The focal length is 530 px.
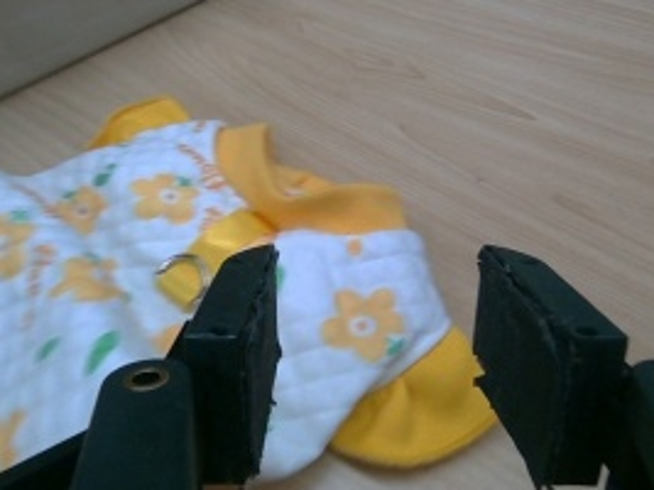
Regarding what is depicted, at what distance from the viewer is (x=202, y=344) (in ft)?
0.233

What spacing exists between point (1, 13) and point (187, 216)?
0.620 ft

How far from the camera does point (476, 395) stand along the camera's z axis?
17.8 centimetres

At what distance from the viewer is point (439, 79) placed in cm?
32.4

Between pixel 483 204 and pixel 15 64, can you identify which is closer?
pixel 483 204

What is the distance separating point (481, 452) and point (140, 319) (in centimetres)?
13.1

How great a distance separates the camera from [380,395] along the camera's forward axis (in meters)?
0.179

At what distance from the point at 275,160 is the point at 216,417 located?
219mm

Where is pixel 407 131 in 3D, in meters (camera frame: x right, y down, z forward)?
(0.044, -0.062, 0.292)

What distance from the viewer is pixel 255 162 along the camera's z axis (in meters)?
0.243

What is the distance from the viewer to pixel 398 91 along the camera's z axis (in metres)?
0.318

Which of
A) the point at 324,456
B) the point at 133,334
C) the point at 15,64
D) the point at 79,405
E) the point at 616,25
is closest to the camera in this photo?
the point at 79,405

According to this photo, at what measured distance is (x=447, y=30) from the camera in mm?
364

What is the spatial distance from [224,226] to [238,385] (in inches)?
6.14

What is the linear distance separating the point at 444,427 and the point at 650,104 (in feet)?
0.778

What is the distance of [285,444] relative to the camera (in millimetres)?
163

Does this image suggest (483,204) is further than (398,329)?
Yes

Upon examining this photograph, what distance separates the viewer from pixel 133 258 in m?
0.221

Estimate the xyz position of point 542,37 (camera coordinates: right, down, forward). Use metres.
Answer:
(0.143, -0.137, 0.352)

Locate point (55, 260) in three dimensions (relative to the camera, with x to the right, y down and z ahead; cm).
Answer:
(-8.8, 0.5, 17.3)

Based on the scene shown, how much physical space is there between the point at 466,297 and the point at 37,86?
296 mm

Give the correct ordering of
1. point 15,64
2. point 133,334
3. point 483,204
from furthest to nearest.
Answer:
point 15,64, point 483,204, point 133,334
